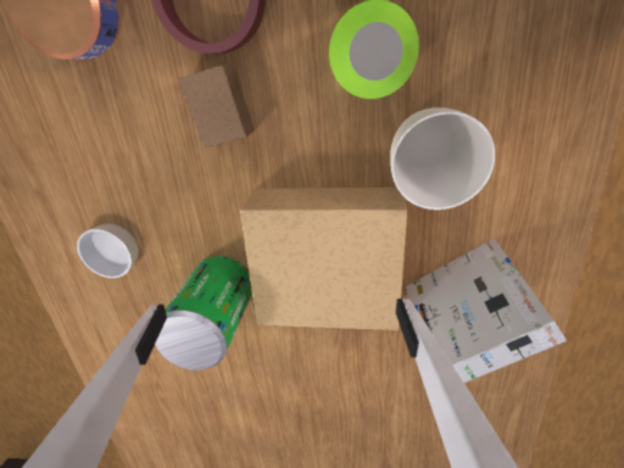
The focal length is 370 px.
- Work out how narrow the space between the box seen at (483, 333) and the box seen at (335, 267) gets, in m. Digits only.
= 0.012
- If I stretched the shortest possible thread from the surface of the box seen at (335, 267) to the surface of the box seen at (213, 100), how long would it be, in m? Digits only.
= 0.057
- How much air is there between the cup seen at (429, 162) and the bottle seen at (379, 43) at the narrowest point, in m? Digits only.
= 0.028
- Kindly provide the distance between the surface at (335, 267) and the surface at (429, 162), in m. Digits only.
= 0.136
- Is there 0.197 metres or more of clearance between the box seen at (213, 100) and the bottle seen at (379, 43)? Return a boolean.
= False
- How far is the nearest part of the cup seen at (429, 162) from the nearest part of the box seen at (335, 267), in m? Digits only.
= 0.013
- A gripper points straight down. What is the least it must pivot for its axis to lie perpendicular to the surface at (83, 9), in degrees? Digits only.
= 0
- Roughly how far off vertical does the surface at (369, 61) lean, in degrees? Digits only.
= 90
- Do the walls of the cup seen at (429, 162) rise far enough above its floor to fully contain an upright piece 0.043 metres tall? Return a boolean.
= True
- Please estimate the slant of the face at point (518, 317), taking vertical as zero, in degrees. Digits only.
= 0
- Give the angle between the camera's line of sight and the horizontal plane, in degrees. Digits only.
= 63
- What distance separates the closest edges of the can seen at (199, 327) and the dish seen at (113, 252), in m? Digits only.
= 0.069
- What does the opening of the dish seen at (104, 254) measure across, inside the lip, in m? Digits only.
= 0.060
